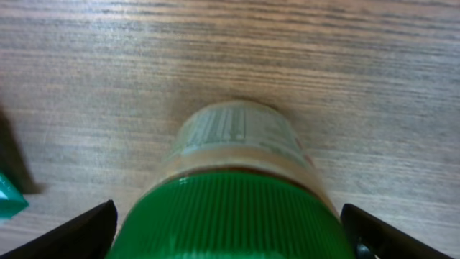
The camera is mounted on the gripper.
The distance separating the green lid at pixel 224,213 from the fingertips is four centimetres.
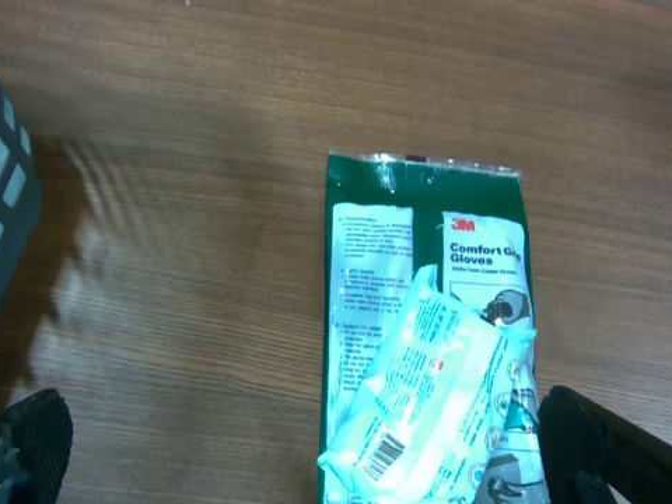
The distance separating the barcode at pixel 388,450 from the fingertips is fifteen centimetres.
